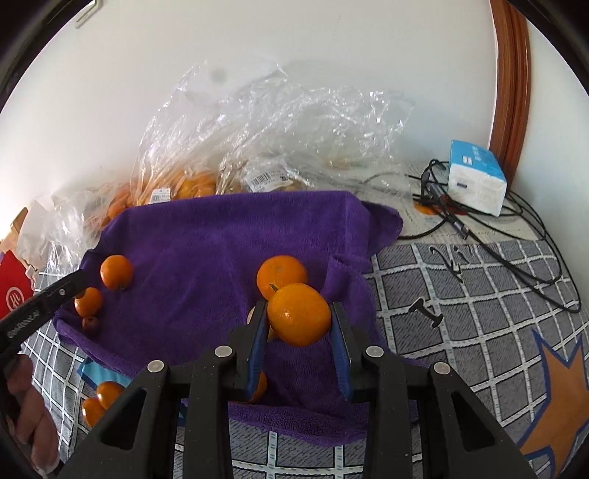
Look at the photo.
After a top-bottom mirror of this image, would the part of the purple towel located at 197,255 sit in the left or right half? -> left
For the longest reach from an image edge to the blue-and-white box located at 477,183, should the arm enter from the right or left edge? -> left
